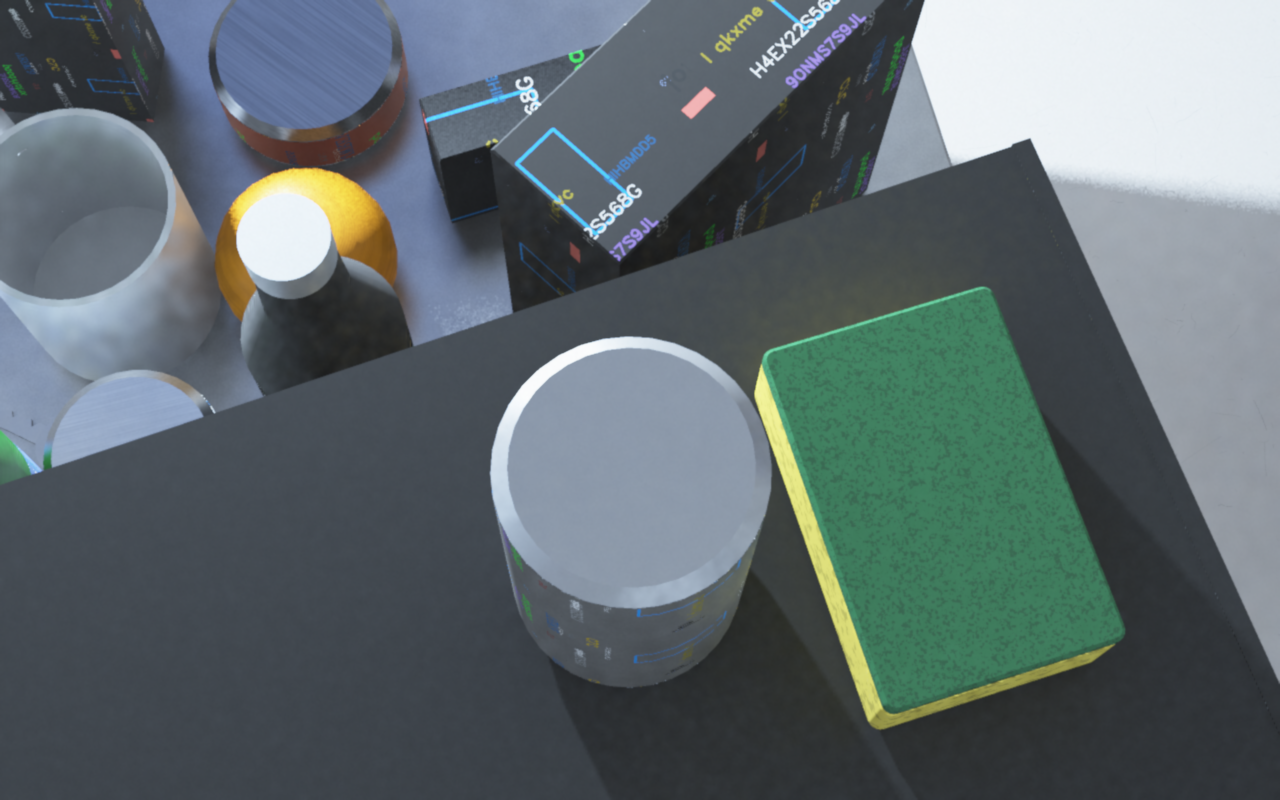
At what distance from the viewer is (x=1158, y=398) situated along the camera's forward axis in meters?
1.746

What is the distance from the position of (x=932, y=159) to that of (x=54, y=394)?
15.77 inches

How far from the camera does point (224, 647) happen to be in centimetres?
57.8

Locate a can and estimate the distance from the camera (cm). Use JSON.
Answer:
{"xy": [629, 507], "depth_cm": 46.6}

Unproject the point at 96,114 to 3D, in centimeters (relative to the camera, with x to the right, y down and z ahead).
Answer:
(-21.6, -11.4, 80.2)

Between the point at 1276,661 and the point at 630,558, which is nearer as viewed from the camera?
the point at 630,558

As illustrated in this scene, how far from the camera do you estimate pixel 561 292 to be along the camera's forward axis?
2.445ft

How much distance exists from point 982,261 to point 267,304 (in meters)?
0.236

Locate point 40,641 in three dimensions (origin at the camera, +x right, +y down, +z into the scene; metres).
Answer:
(-0.172, 0.069, 0.578)

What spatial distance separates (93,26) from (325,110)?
104 mm

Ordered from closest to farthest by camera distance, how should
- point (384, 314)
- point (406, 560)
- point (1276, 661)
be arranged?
point (406, 560), point (384, 314), point (1276, 661)

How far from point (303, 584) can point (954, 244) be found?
221 mm

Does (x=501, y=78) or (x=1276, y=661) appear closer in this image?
(x=501, y=78)

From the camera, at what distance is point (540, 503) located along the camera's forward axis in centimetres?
46.6

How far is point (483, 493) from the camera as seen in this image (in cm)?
59.2

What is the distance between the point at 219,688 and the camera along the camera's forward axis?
57.4 cm

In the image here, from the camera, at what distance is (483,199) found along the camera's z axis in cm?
88.1

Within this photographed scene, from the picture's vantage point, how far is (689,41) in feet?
2.253
